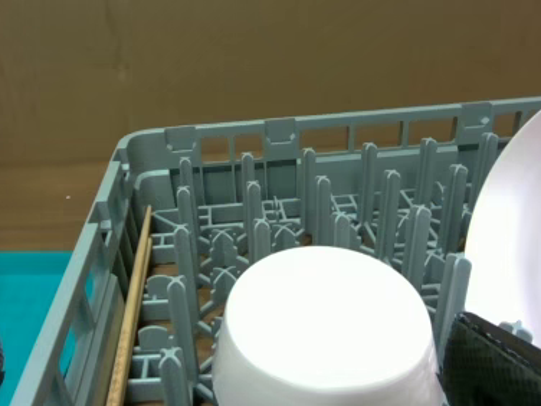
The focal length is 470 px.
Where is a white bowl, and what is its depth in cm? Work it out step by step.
Pixel: (325, 353)
Edge pixels: (219, 336), (430, 336)
Size in pixels = 430 - 219 = 211 px
True size ~ 9.5 cm
Depth = focal length * true size / size in pixels = 470 * 9.5 / 211 = 21.2 cm
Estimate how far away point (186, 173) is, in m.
0.449
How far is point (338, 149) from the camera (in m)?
0.464
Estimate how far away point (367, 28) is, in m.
0.567
